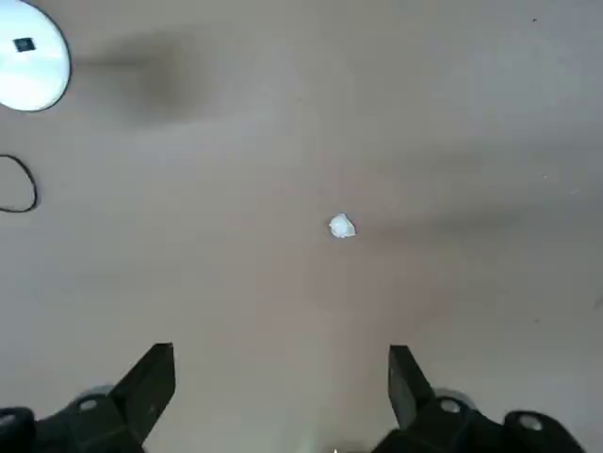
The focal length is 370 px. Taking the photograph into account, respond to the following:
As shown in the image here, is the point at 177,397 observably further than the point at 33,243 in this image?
Yes

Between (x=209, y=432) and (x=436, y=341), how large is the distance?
428 mm

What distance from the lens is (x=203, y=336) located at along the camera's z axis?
0.596m

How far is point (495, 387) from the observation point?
572 millimetres

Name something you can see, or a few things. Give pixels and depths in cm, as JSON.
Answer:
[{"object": "table", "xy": [451, 142], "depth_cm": 48.1}, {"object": "white scrap", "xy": [343, 227], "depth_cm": 52.0}]

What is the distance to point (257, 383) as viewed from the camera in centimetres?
61.1

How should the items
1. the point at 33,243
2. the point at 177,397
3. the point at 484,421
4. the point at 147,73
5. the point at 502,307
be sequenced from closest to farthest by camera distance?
the point at 484,421
the point at 147,73
the point at 502,307
the point at 33,243
the point at 177,397

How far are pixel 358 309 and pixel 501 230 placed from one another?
23.2cm

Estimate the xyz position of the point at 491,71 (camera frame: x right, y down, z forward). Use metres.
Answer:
(0.236, -0.201, 0.455)

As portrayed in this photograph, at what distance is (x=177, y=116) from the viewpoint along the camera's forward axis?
506 mm

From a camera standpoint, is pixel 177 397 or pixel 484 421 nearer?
pixel 484 421

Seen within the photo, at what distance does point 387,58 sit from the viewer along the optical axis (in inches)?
18.18

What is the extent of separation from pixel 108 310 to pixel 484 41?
2.211ft

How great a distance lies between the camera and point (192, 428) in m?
0.651

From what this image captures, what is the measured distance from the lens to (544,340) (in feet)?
1.783

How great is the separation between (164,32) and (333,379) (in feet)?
1.861

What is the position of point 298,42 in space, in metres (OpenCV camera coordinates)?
(-0.006, -0.242, 0.467)

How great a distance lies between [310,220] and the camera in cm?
52.7
